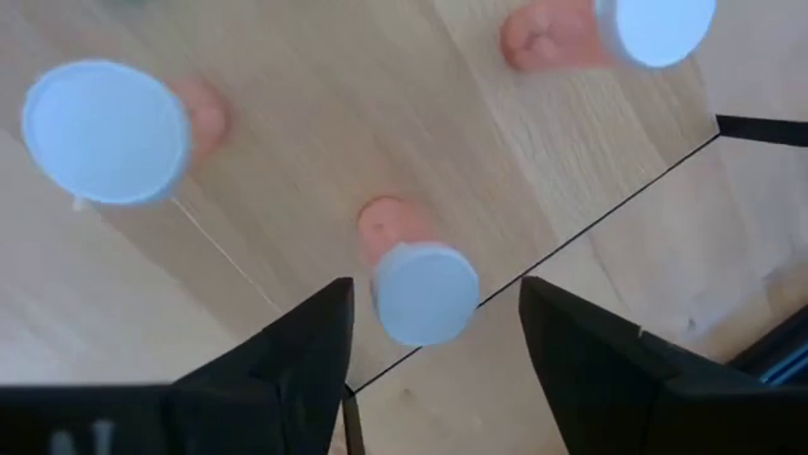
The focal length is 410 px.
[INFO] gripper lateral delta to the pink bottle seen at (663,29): right 52 mm
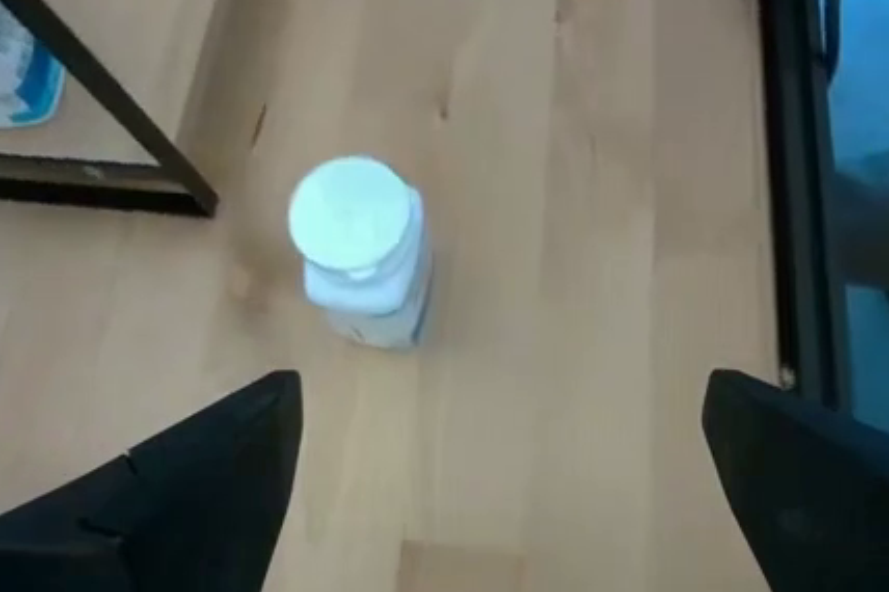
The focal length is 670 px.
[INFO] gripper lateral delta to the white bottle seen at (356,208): left 36 mm
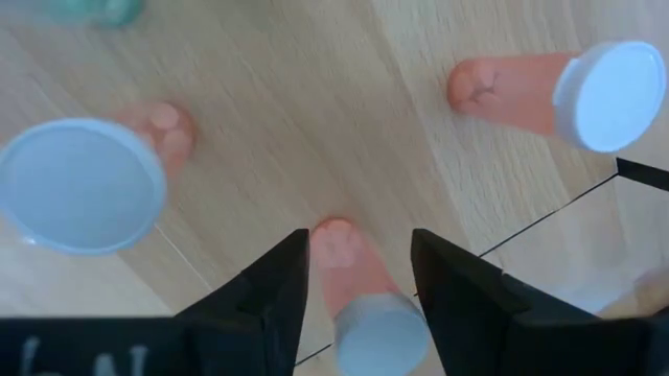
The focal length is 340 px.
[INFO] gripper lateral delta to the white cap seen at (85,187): left 53 mm
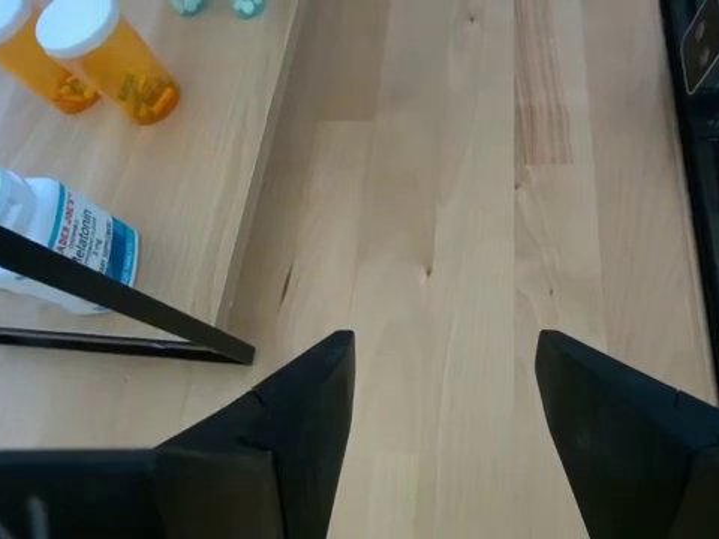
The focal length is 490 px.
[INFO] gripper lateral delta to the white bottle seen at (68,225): left 165 mm
